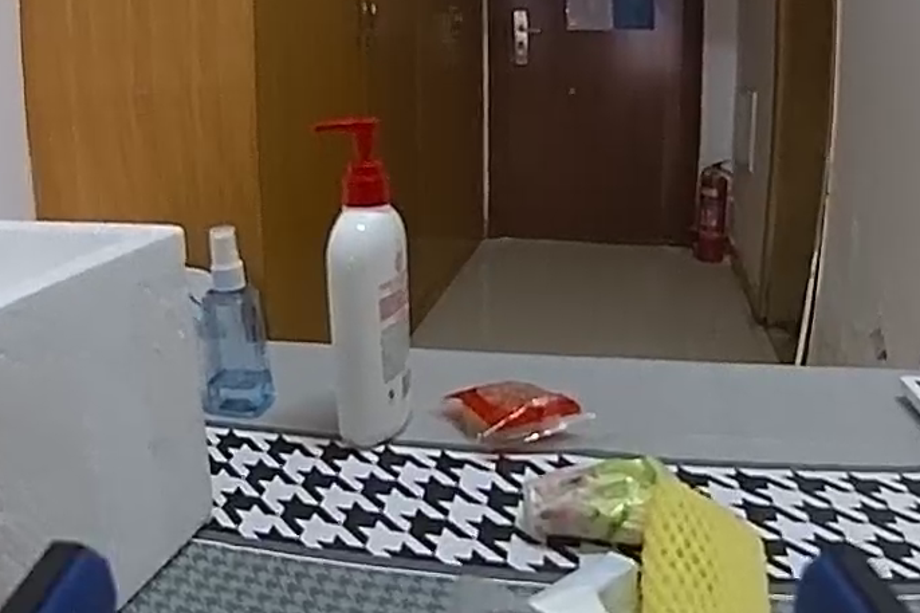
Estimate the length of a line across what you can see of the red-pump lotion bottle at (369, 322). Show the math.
Physical size ≈ 20.2 cm
Edge pixels: (358, 117), (377, 445)
Apparent size = √((377 - 358)² + (445 - 117)²) = 329 px
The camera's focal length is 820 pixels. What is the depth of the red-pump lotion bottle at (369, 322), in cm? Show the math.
Distance = focal length × physical size / apparent size = 820 × 20.2 / 329 = 50.3 cm
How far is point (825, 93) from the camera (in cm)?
254.4
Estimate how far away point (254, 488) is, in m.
0.464
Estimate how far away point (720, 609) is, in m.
0.302
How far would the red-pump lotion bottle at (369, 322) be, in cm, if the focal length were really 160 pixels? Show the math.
Distance = focal length × physical size / apparent size = 160 × 20.2 / 329 = 9.8 cm
